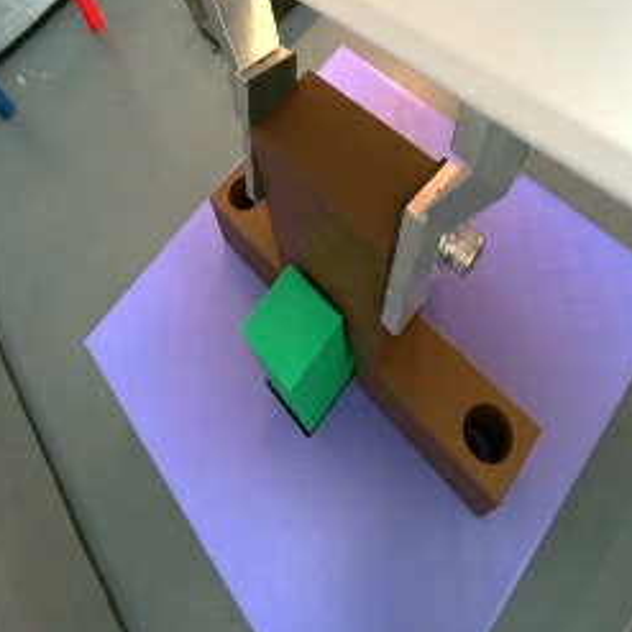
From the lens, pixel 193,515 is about 19.7 cm away.
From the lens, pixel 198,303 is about 23.5 cm away.
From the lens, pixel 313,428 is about 19.8 cm away.
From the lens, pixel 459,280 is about 21.8 cm away.
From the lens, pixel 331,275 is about 15.8 cm away.
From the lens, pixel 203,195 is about 33.1 cm away.
